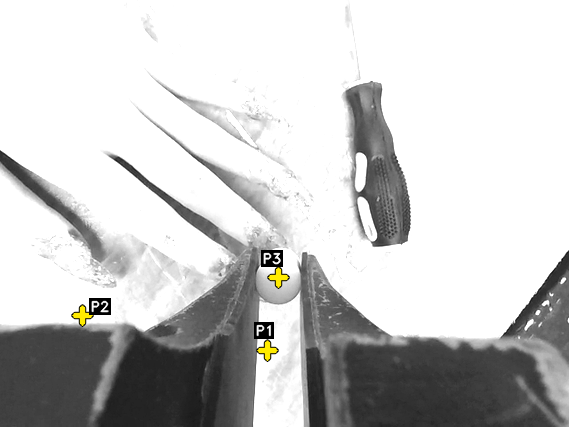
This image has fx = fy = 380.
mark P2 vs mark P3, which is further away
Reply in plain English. Mark P2 sits farther back.
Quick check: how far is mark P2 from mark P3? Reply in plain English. Close to 9.0 cm.
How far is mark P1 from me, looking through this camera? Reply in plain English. Around 18.8 cm.
